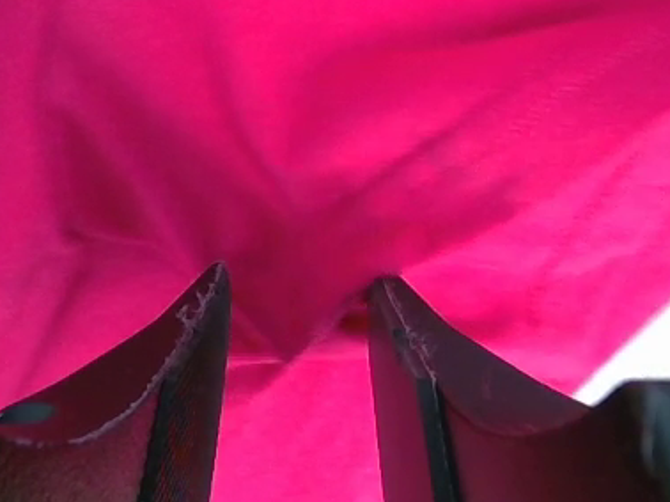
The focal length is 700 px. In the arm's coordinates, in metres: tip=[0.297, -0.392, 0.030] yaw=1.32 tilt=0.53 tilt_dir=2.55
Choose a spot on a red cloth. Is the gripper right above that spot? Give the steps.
Red cloth: pixel (497, 34)
Spot straight below the gripper: (299, 273)
Offset right in the image ≈ 0.043 m
Offset up in the image ≈ 0.050 m
Image right, in the arm's axes = (cos(yaw), sin(yaw)) = (cos(1.32), sin(1.32)) = (0.248, 0.969)
Image up, in the arm's axes = (-sin(yaw), cos(yaw)) = (-0.969, 0.248)
Move = offset right · image right + offset up · image up = 0.043 · (0.248, 0.969) + 0.050 · (-0.969, 0.248) = (-0.038, 0.054) m
New position = tip + move = (0.297, -0.392) + (-0.038, 0.054) = (0.259, -0.338) m
Distance to move = √((-0.038)² + 0.054²) = 0.066 m
Lined up (within 0.02 m)? 0.066 ≥ 0.02, so no
